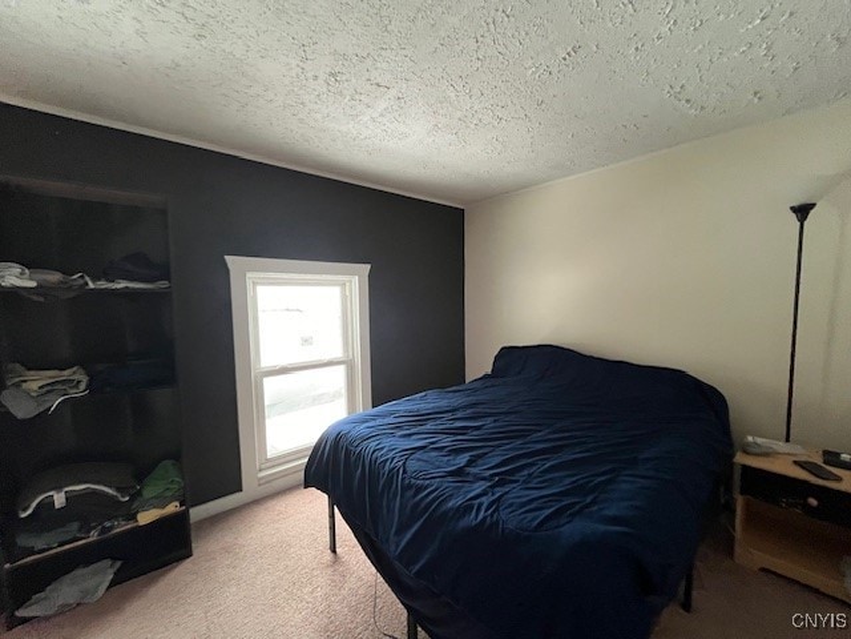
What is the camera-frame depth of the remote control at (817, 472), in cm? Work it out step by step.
Edges: (794, 460), (841, 481)
Physical span parallel to the image plane ~ 22.8 cm
Apparent span = sqrt((841 - 794)**2 + (481 - 460)**2) = 51 px
Focal length ~ 350 px
Distance = focal length * physical span / apparent span = 350 * 22.8 / 51 = 156.5 cm
